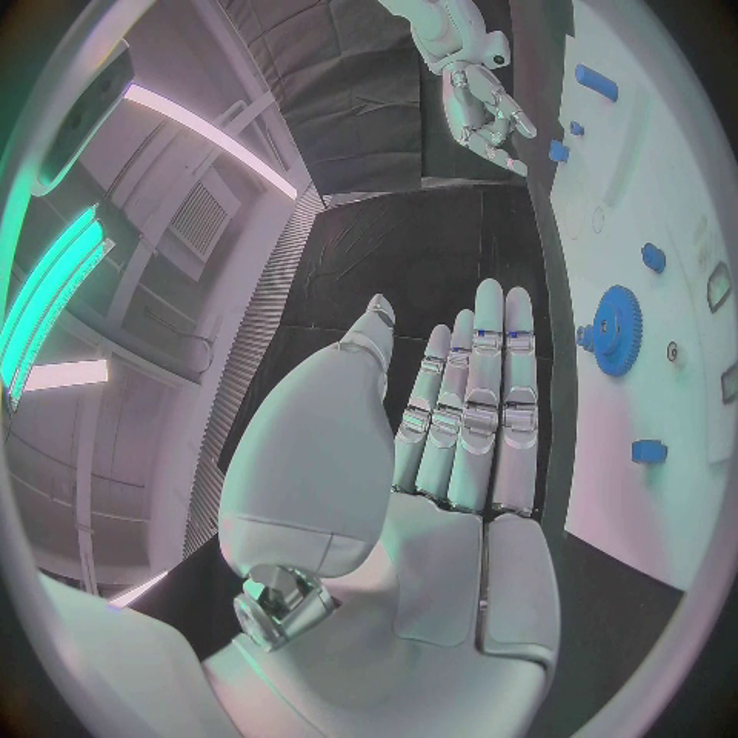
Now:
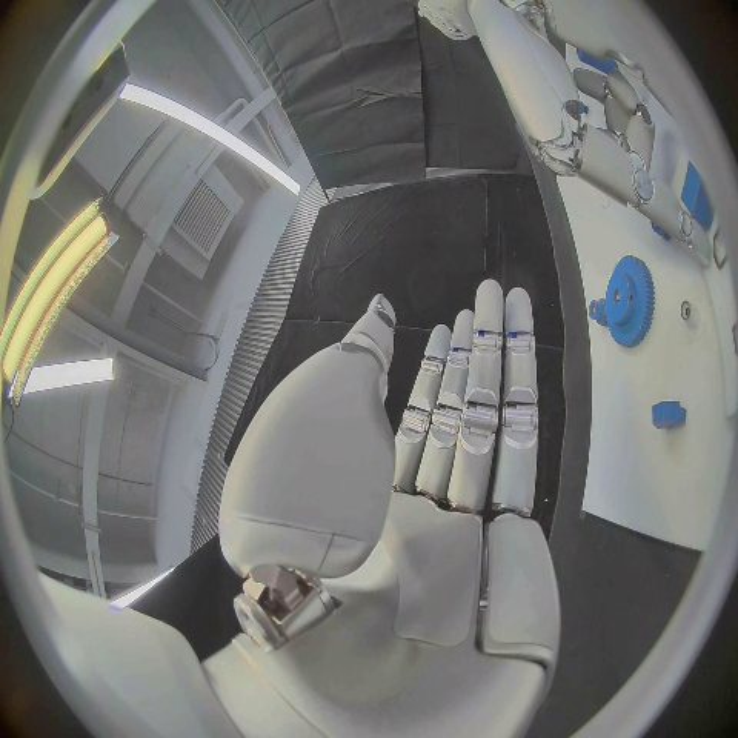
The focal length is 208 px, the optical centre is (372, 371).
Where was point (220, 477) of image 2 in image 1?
[213, 481]
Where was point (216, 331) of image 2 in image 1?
[210, 334]
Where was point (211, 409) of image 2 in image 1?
[205, 413]
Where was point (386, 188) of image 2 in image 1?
[383, 196]
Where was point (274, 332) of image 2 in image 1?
[269, 337]
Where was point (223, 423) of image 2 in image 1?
[217, 428]
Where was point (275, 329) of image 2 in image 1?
[270, 334]
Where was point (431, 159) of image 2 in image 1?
[427, 168]
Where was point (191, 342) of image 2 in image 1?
[185, 344]
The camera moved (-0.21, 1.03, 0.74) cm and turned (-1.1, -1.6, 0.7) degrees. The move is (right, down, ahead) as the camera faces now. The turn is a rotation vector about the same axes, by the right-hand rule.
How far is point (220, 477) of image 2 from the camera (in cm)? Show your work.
In image 1: (213, 481)
Lens distortion: too large to triangulate
Depth by eye: about 103.9 cm
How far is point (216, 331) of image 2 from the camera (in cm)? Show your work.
In image 1: (210, 334)
Lens distortion: too large to triangulate
Depth by eye: about 147.2 cm
